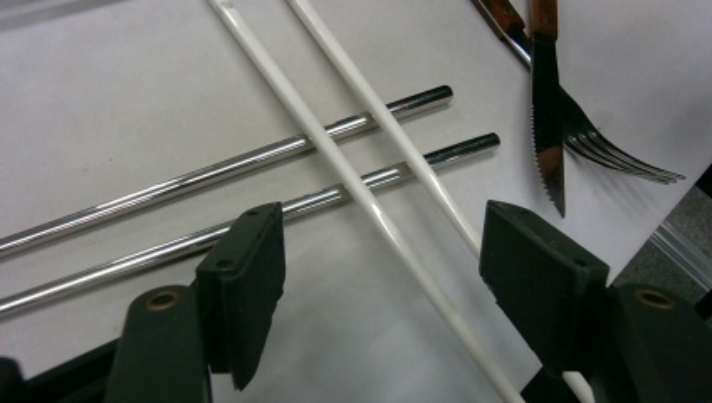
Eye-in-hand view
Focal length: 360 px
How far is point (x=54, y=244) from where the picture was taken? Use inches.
Somewhere near 4.4 in.

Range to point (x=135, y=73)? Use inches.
Its depth is about 5.7 in.

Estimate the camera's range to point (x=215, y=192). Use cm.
Approximately 12.8 cm.

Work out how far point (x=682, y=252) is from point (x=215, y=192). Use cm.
Straight line: 121.2 cm.

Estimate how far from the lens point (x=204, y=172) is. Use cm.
That's 12.8 cm.

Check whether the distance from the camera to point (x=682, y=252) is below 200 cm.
yes

